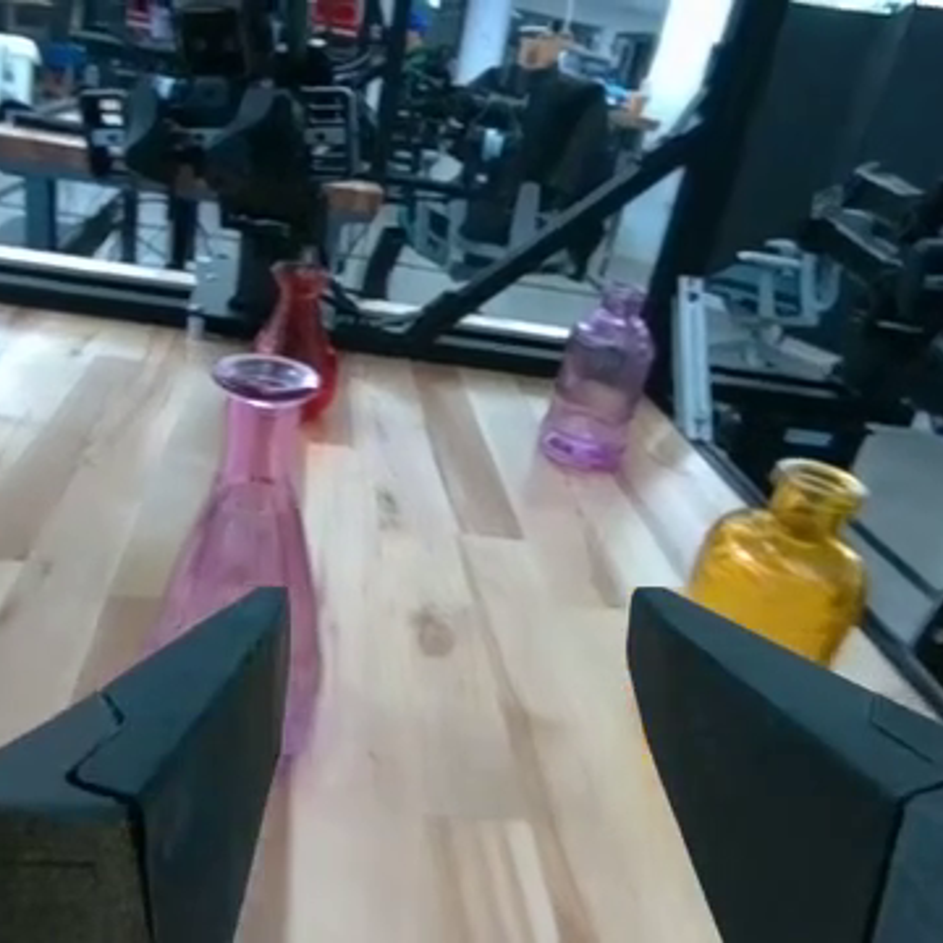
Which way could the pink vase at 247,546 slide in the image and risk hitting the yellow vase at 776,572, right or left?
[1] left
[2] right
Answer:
[2] right
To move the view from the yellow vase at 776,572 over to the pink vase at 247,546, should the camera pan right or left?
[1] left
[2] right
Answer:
[1] left
